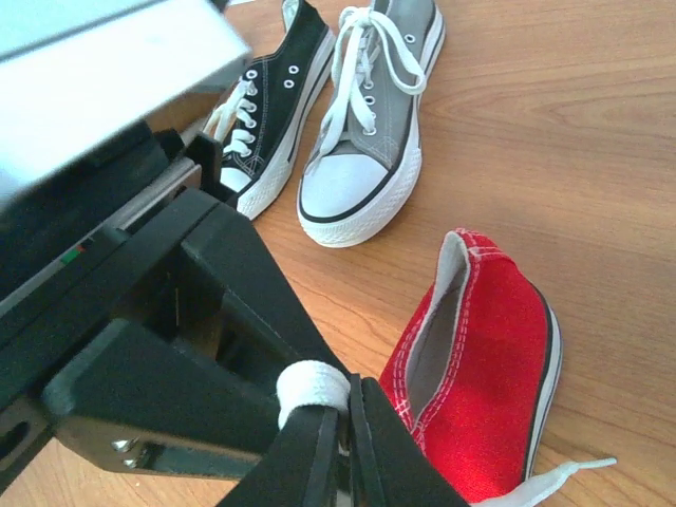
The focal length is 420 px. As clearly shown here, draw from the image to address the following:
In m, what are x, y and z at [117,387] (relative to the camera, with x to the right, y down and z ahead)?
(-0.042, 0.026, 0.078)

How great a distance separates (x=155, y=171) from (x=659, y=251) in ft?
0.756

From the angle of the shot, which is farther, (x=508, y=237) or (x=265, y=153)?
(x=265, y=153)

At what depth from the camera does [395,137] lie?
28.2 centimetres

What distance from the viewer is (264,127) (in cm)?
36.4

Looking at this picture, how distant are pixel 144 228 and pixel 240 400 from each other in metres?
0.046

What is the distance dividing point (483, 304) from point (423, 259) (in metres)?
0.088

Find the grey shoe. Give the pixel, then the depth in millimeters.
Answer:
[363,137], 282 millimeters

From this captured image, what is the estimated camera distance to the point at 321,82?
410mm

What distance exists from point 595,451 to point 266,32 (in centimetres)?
57.2

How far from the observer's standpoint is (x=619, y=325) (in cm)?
19.7

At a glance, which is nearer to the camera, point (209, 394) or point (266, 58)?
point (209, 394)

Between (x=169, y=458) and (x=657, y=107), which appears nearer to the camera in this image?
(x=169, y=458)

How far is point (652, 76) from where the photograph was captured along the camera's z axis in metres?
0.253

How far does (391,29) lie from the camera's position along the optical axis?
28.9cm

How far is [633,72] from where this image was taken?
0.857 ft

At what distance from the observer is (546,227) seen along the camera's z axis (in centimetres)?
23.8

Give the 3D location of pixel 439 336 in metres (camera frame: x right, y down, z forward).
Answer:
(0.045, 0.037, 0.184)
